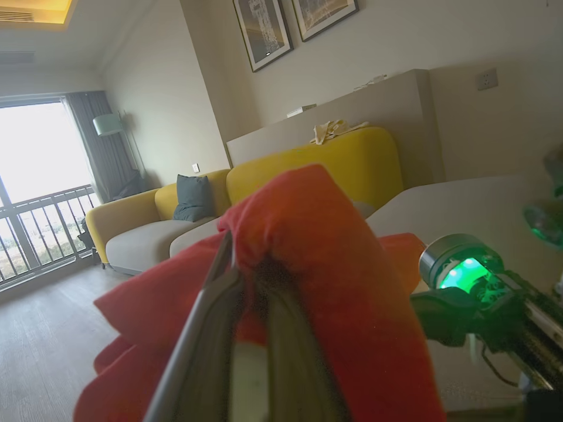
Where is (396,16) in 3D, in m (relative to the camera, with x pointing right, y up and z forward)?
(0.631, 1.072, 1.586)

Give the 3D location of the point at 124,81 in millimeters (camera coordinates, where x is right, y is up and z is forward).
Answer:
(-1735, 1440, 3004)

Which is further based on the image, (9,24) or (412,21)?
(9,24)

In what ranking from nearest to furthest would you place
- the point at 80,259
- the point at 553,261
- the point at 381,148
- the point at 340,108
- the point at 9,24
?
the point at 553,261 < the point at 381,148 < the point at 340,108 < the point at 9,24 < the point at 80,259

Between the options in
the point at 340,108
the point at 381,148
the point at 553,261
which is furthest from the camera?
the point at 340,108

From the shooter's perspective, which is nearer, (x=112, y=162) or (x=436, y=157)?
(x=436, y=157)

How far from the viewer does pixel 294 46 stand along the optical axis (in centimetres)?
199.9

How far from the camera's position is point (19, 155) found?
2766mm

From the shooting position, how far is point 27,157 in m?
2.823

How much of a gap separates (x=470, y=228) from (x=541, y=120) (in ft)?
3.562

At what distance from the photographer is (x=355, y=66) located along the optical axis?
1803 millimetres

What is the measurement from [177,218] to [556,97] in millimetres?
2305

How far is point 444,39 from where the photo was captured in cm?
149.0

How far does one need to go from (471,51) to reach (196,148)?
2078 mm

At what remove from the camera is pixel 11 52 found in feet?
7.988

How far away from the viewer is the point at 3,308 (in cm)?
237.2

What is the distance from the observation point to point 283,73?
6.968 feet

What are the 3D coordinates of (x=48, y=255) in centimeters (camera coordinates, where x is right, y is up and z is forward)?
(-252.9, -49.5, 291.5)

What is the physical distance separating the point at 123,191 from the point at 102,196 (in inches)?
12.49

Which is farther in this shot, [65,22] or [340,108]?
[65,22]

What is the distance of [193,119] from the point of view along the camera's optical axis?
2504 mm

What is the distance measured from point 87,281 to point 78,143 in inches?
64.72

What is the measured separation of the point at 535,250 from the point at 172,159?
2.885 metres
